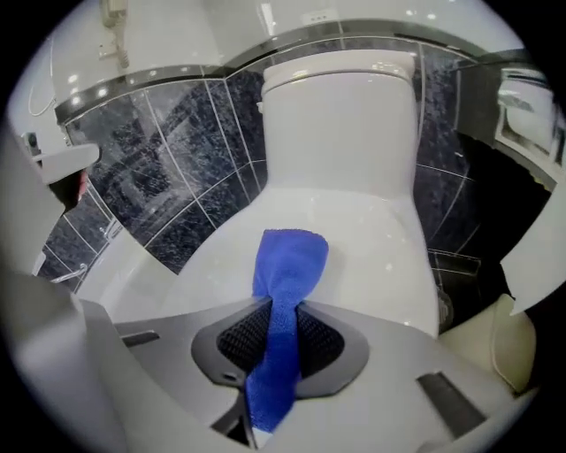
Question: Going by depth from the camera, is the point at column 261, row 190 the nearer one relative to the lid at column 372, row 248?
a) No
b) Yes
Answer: a)

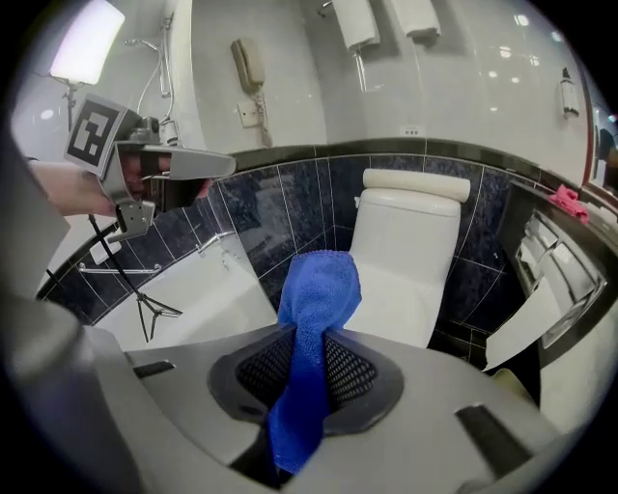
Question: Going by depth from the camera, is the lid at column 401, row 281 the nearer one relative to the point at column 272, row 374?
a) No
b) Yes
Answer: a)

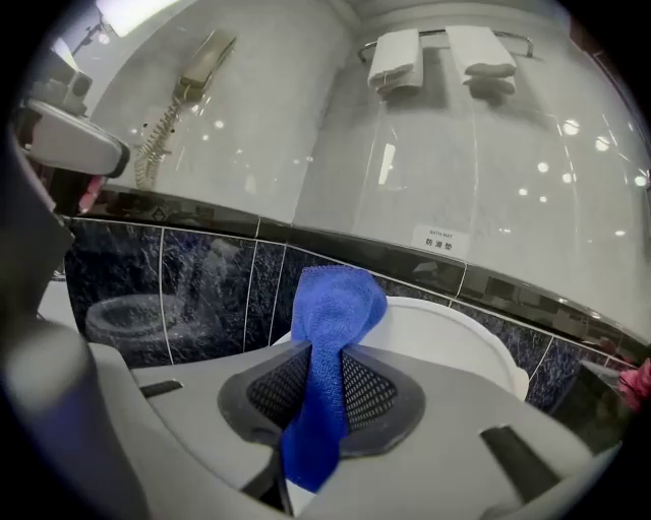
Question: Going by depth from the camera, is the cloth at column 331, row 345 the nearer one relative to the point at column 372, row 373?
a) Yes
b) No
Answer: b)

